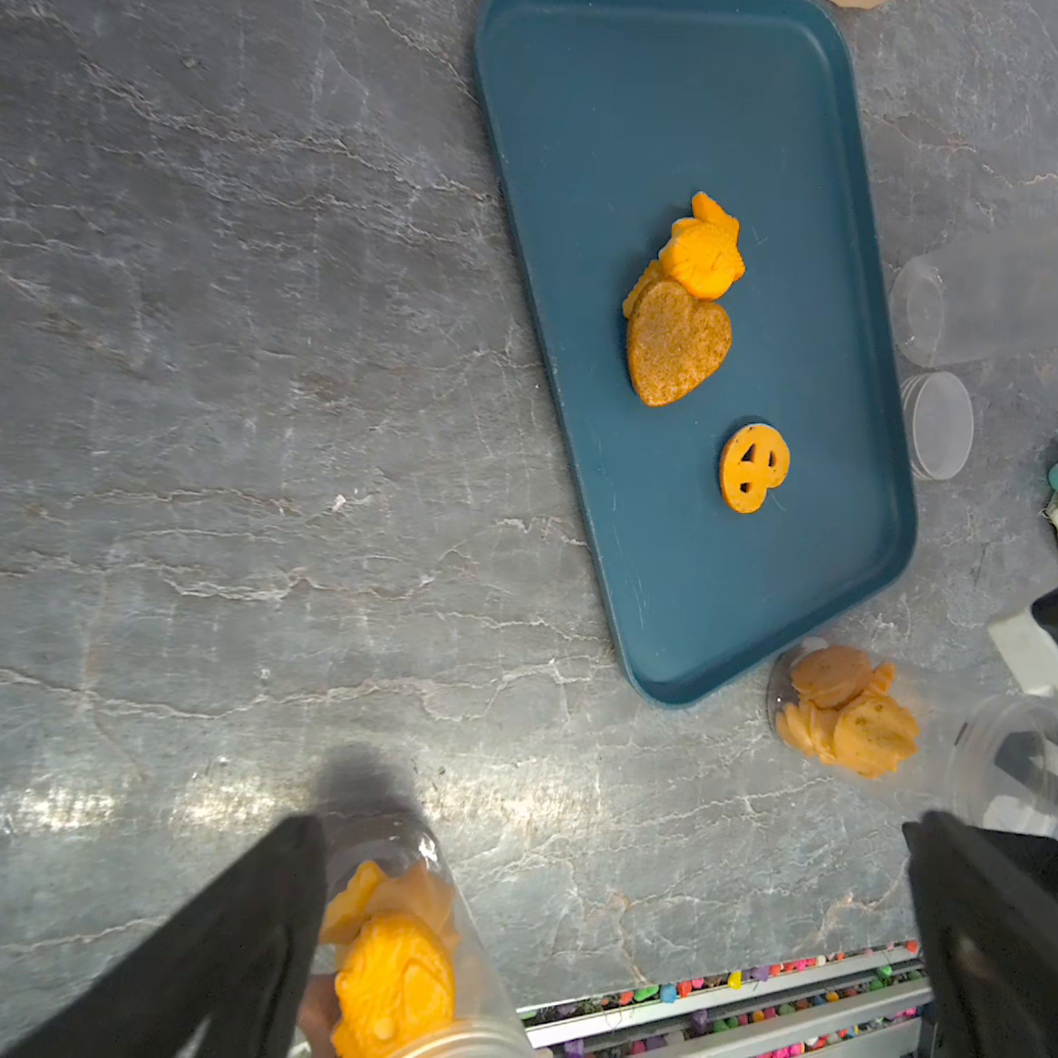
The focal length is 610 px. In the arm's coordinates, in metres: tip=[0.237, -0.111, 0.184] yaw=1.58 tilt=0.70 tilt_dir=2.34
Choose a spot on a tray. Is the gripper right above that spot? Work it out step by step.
Tray: at (653, 92)
Where the gripper would land: (381, 642)
Error right in the picture ≈ 0.119 m
Error up in the picture ≈ 0.228 m
Picture right, in the arm's axes = (cos(yaw), sin(yaw)) = (cos(1.58), sin(1.58)) = (-0.009, 1.000)
Picture up, in the arm's axes = (-sin(yaw), cos(yaw)) = (-1.000, -0.009)
Move = error right · picture right + error up · picture up = 0.119 · (-0.009, 1.000) + 0.228 · (-1.000, -0.009) = (-0.229, 0.117) m
Target = tip + move = (0.237, -0.111) + (-0.229, 0.117) = (0.008, 0.006) m
Length of the move = √((-0.229)² + 0.117²) = 0.257 m
Lined up (within 0.02 m)? 0.257 ≥ 0.02, so no
